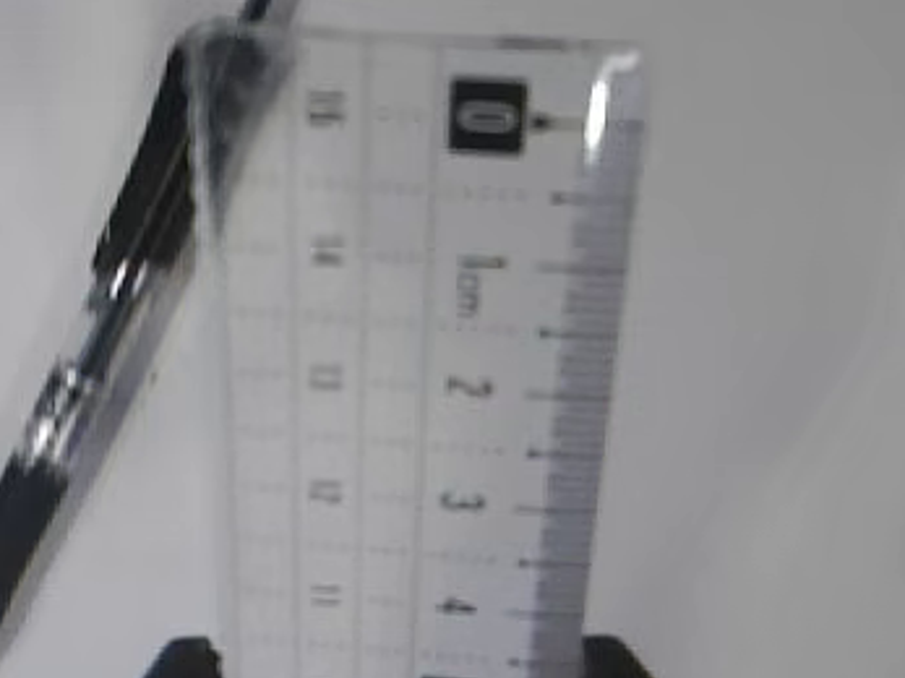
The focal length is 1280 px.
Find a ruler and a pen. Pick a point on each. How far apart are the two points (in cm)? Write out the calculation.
Ruler: at (421, 228), depth ≈ 8.9 cm
Pen: at (147, 233), depth ≈ 22.9 cm
Difference across the image ≈ 5.0 cm
Depth difference = 22.9 - 8.9 = 14.0 cm
Distance = sqrt(difference across the image^2 + depth difference^2) = sqrt(5.0^2 + 14.0^2) = 14.9 cm
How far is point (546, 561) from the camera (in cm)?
10.1
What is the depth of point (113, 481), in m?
0.243
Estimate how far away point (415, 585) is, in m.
0.103
